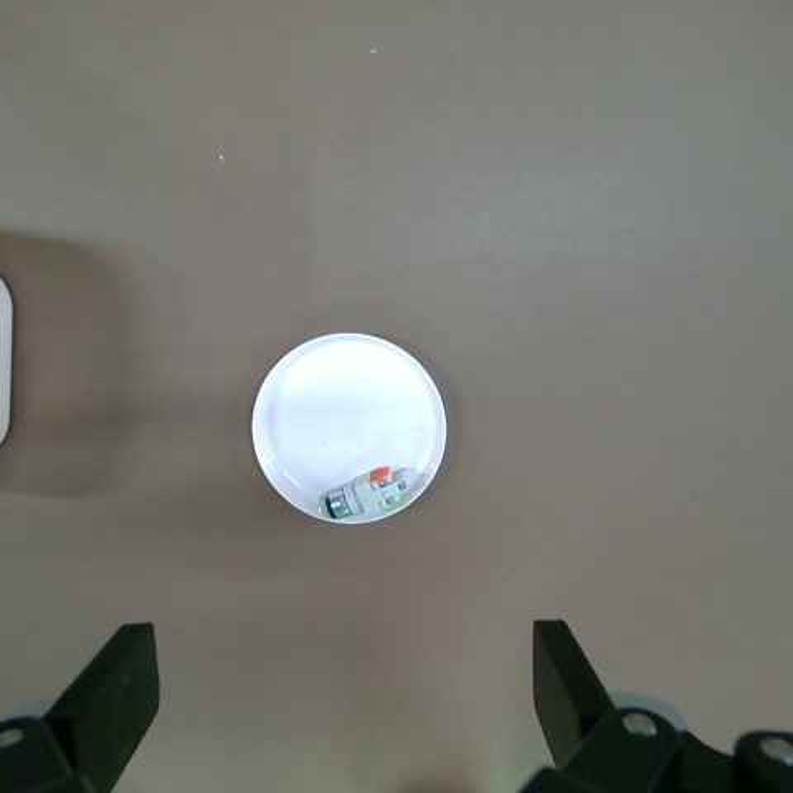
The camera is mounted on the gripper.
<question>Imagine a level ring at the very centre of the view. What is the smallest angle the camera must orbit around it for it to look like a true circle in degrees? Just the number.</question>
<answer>9</answer>
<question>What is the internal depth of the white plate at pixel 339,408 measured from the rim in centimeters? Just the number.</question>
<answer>1.2</answer>
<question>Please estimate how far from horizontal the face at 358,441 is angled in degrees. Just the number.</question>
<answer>2</answer>
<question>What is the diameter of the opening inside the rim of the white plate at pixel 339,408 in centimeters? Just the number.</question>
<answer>16.5</answer>
